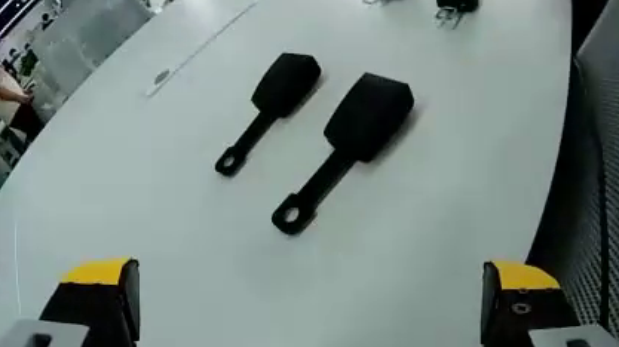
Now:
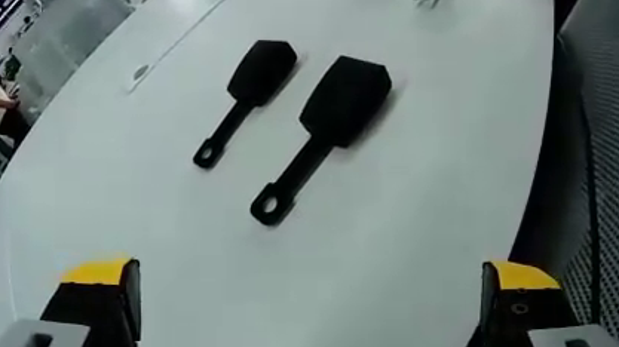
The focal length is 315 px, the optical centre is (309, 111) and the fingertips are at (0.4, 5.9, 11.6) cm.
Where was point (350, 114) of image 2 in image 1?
[373, 129]
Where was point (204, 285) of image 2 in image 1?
[219, 290]
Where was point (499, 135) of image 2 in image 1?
[516, 156]
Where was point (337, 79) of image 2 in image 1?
[362, 95]
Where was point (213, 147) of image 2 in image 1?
[235, 155]
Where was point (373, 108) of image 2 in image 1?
[395, 125]
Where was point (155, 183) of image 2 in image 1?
[173, 187]
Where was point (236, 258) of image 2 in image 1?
[252, 265]
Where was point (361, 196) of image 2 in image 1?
[382, 210]
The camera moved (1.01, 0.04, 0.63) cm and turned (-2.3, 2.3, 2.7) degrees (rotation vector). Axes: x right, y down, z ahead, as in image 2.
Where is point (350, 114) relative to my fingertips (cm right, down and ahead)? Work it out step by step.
In image 1: (373, 129)
Lens distortion: too large to triangulate
Depth by eye ≈ 24.3 cm
Right of the camera = (x - centre x) · depth / focal length = (350 - 309) · 24.3 / 315 = 3.2 cm
Down from the camera = (y - centre y) · depth / focal length = (114 - 111) · 24.3 / 315 = 0.2 cm
Offset = (right, down, depth) - fingertips = (3.2, 0.2, 24.3) - (0.4, 5.9, 11.6) = (2.8, -5.7, 12.7) cm
Would closing now pinch that exact spot? no
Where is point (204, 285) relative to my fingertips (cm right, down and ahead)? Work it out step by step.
In image 1: (219, 290)
Lens distortion: too large to triangulate
Depth by eye ≈ 21.4 cm
Right of the camera ≈ -8.4 cm
Down from the camera ≈ 13.9 cm
Offset = (right, down, depth) - fingertips = (-8.4, 13.9, 21.4) - (0.4, 5.9, 11.6) = (-8.8, 8.0, 9.8) cm
Would closing now pinch that exact spot? no
